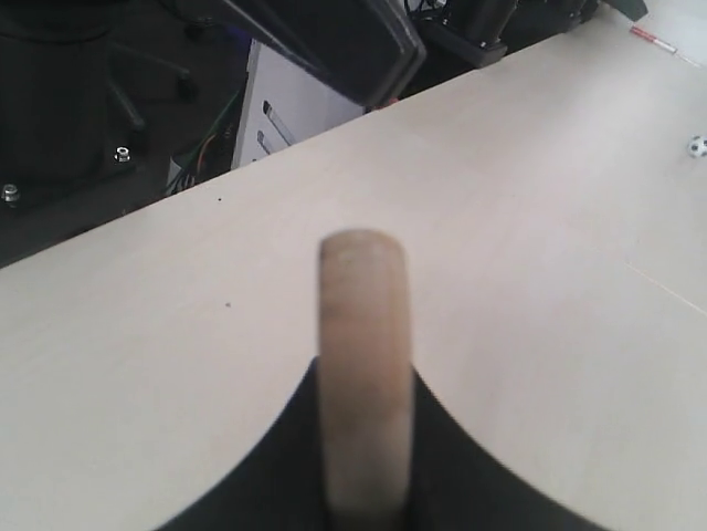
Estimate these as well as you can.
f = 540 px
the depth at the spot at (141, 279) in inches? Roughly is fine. About 13 inches
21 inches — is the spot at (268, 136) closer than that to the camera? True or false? False
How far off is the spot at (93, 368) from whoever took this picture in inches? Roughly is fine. About 11 inches
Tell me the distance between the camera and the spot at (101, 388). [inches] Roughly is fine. About 11 inches
